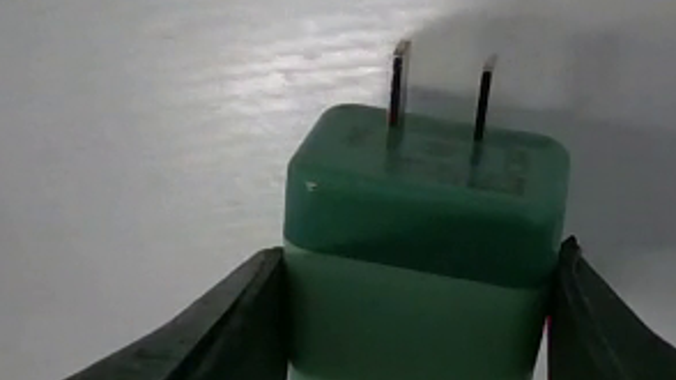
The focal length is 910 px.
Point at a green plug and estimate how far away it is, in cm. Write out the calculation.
Position in the image: (424, 224)
Endpoints: (285, 208), (555, 263)
Apparent span = sqrt((555 - 285)^2 + (263 - 208)^2) = 276 px
Physical span: about 4.0 cm
Depth = focal length * physical span / apparent span = 910 * 4.0 / 276 = 13.2 cm
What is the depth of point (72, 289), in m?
0.202
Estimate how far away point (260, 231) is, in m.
0.181
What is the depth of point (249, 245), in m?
0.184
